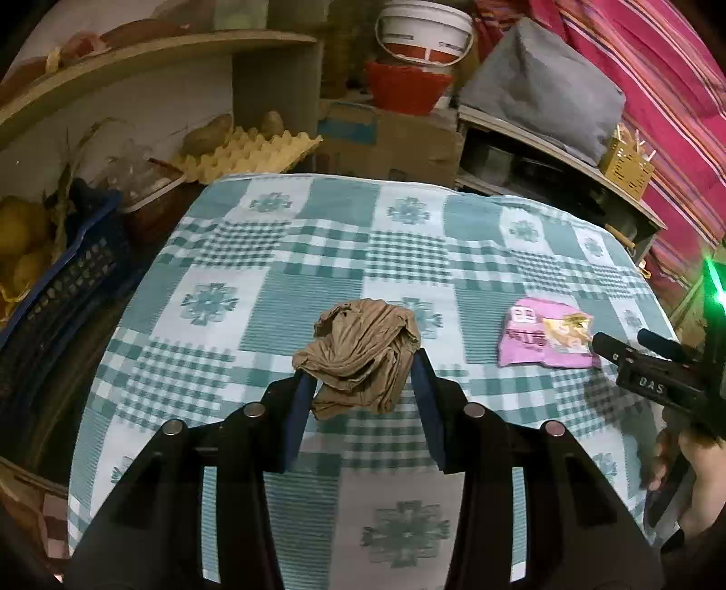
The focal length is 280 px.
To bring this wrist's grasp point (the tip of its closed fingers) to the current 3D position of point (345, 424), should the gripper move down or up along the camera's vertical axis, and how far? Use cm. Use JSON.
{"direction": "down", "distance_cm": 4.3}

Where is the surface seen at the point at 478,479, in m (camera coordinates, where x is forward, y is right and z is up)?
(0.047, 0.026, -0.042)

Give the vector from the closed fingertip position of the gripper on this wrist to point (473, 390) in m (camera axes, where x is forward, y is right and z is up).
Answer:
(0.040, 0.075, -0.034)

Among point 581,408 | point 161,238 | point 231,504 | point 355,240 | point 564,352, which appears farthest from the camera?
point 161,238

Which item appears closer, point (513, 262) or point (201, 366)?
point (201, 366)

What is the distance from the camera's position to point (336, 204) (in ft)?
0.975

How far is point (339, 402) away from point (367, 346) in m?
0.028

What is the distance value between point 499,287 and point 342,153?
0.549m

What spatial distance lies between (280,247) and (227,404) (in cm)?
14.6

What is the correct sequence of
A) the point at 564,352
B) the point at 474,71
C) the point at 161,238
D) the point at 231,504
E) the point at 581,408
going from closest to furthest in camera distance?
the point at 231,504 → the point at 581,408 → the point at 564,352 → the point at 161,238 → the point at 474,71

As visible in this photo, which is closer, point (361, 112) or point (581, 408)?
point (581, 408)

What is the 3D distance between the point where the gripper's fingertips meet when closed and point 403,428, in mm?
57

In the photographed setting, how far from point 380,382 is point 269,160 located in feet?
1.666

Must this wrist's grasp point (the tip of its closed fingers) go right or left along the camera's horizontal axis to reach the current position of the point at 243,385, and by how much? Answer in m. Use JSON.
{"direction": "left", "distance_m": 0.074}

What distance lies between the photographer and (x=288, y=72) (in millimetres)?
498

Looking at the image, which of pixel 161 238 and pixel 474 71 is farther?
pixel 474 71

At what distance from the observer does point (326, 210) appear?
0.946ft

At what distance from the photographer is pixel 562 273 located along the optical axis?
274 millimetres

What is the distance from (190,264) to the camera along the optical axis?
0.219 metres

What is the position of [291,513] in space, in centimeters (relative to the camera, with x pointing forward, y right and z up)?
(10.9, -3.7, -11.8)

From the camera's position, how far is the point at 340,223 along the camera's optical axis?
27.7cm

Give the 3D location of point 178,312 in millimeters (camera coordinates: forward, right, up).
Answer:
(185, -144, -18)

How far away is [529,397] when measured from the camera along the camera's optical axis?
16.7 cm

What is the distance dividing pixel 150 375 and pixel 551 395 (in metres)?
0.294

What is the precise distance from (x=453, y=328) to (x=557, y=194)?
853 millimetres

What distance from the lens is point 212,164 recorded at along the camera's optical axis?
1.519 ft

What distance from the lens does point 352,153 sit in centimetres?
63.1
